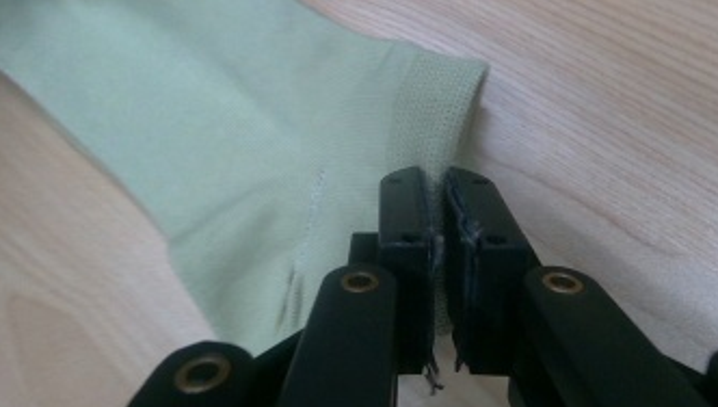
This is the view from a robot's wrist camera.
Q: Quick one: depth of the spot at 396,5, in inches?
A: 6.0 in
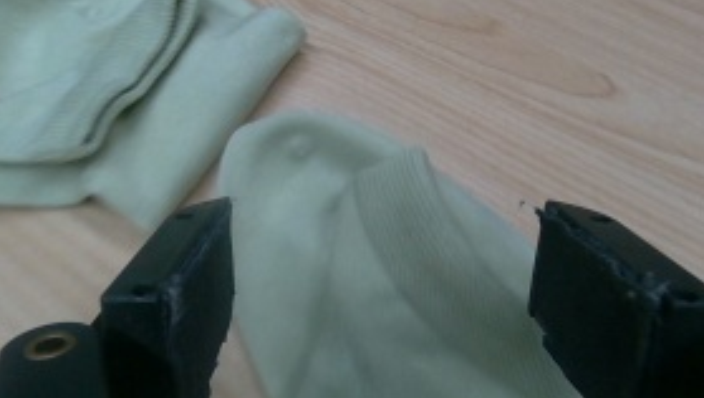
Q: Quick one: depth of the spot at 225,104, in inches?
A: 5.9 in
